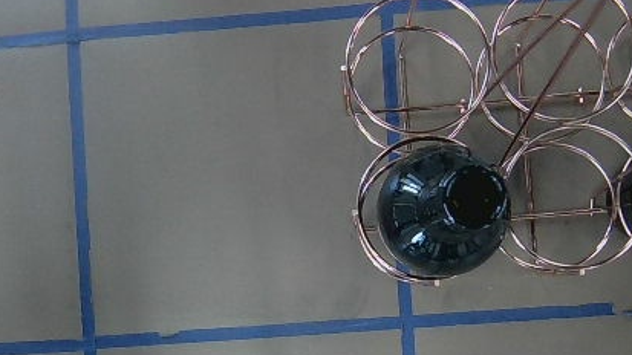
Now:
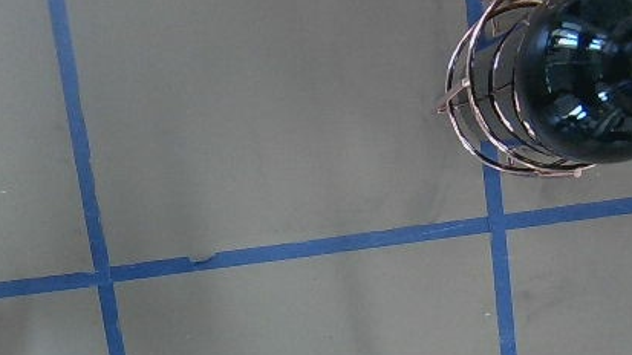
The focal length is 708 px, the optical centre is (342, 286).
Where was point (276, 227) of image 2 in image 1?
[229, 313]
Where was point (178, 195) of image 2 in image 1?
[154, 283]
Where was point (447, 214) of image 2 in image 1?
[367, 312]
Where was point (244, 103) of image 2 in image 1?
[212, 215]
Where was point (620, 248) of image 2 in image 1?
[507, 349]
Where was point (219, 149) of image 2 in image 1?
[190, 249]
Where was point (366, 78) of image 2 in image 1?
[308, 202]
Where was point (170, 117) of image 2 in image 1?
[154, 222]
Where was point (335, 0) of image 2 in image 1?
[288, 143]
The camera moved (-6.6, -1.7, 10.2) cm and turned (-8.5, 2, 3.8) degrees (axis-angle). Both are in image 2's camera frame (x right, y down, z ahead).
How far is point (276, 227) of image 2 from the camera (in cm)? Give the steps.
In image 1: (229, 313)
Lens distortion: small
With the camera's turn undone = (229, 313) rotated by (8.5, -2, -3.8) degrees = (201, 216)
Disparity in x = 201 - 276 = -75 px
Pixels from centre = 201 - 342 = -141 px
Depth = (focal length × move right - pixels from centre × move ahead) / disparity = (708 × (-6.6) - (-141) × 10.2) / (-75) = (-4672.8 - (-1438.2)) / (-75) = -3234.6 / (-75) = 43.1 cm
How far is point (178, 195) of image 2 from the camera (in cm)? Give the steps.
In image 1: (154, 283)
Lens distortion: small
With the camera's turn undone = (154, 283) rotated by (8.5, -2, -3.8) degrees = (122, 190)
Disparity in x = 122 - 178 = -56 px
Pixels from centre = 122 - 342 = -220 px
Depth = (focal length × move right - pixels from centre × move ahead) / disparity = (708 × (-6.6) - (-220) × 10.2) / (-56) = (-4672.8 - (-2244)) / (-56) = -2428.8 / (-56) = 43.4 cm
